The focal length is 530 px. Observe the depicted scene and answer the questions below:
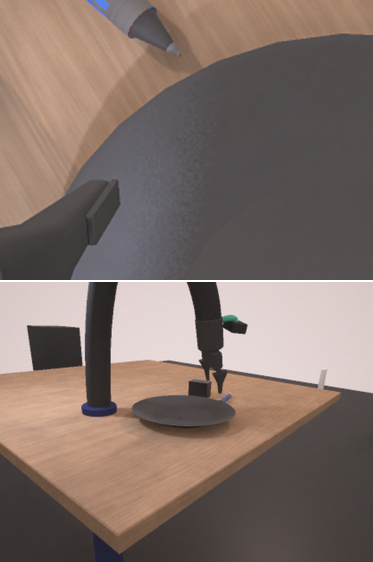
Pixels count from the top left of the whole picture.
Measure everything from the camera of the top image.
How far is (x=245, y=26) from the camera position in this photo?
217mm

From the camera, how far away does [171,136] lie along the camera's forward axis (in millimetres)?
213

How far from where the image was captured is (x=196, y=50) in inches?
8.86

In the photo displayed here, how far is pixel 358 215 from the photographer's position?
20.8cm

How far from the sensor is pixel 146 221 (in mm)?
228

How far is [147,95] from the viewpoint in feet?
0.77

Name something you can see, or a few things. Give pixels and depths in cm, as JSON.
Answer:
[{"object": "plate", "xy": [342, 180], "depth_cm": 20.8}]
